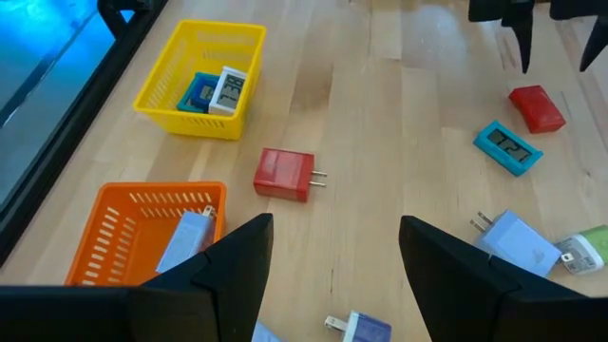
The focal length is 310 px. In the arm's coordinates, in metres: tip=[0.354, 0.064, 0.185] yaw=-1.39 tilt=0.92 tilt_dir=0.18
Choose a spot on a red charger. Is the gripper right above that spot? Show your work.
Red charger: pixel (286, 171)
Where the gripper would land: (318, 312)
Error right in the picture ≈ -0.031 m
Error up in the picture ≈ 0.129 m
Picture right, in the arm's axes = (cos(yaw), sin(yaw)) = (cos(-1.39), sin(-1.39)) = (0.180, -0.984)
Picture up, in the arm's axes = (-sin(yaw), cos(yaw)) = (0.984, 0.180)
Move = error right × picture right + error up × picture up = -0.031 × (0.180, -0.984) + 0.129 × (0.984, 0.180) = (0.121, 0.054) m
New position = tip + move = (0.354, 0.064) + (0.121, 0.054) = (0.475, 0.118) m
Length of the move = √(0.121² + 0.054²) = 0.133 m
Lined up (within 0.02 m)? 0.133 ≥ 0.02, so no
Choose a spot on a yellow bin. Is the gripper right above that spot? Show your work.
Yellow bin: pixel (207, 46)
Where the gripper would land: (318, 312)
Error right in the picture ≈ -0.143 m
Error up in the picture ≈ 0.323 m
Picture right, in the arm's axes = (cos(yaw), sin(yaw)) = (cos(-1.39), sin(-1.39)) = (0.180, -0.984)
Picture up, in the arm's axes = (-sin(yaw), cos(yaw)) = (0.984, 0.180)
Move = error right × picture right + error up × picture up = -0.143 × (0.180, -0.984) + 0.323 × (0.984, 0.180) = (0.292, 0.199) m
New position = tip + move = (0.354, 0.064) + (0.292, 0.199) = (0.646, 0.263) m
Length of the move = √(0.292² + 0.199²) = 0.353 m
Lined up (within 0.02 m)? 0.353 ≥ 0.02, so no
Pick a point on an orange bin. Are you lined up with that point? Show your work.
Orange bin: pixel (140, 208)
Where the gripper would land: (318, 312)
Error right in the picture ≈ -0.172 m
Error up in the picture ≈ 0.088 m
Picture right, in the arm's axes = (cos(yaw), sin(yaw)) = (cos(-1.39), sin(-1.39)) = (0.180, -0.984)
Picture up, in the arm's axes = (-sin(yaw), cos(yaw)) = (0.984, 0.180)
Move = error right × picture right + error up × picture up = -0.172 × (0.180, -0.984) + 0.088 × (0.984, 0.180) = (0.056, 0.185) m
New position = tip + move = (0.354, 0.064) + (0.056, 0.185) = (0.410, 0.249) m
Length of the move = √(0.056² + 0.185²) = 0.193 m
Lined up (within 0.02 m)? 0.193 ≥ 0.02, so no
